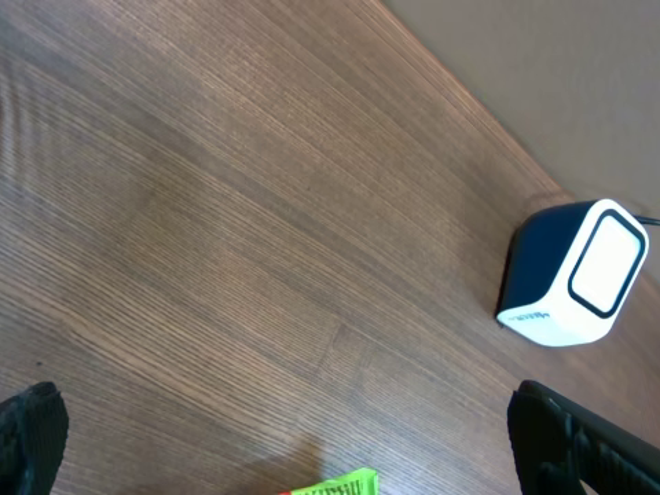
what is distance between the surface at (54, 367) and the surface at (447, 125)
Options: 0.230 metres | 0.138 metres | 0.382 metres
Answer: 0.382 metres
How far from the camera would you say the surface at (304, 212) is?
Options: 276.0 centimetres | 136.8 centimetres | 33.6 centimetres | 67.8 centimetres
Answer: 33.6 centimetres
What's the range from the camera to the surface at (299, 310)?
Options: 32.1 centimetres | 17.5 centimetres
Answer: 32.1 centimetres
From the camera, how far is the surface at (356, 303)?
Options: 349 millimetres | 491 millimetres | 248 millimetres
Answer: 349 millimetres
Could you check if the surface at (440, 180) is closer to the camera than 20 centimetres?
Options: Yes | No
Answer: No
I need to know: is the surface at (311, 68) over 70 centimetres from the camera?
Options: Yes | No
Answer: No
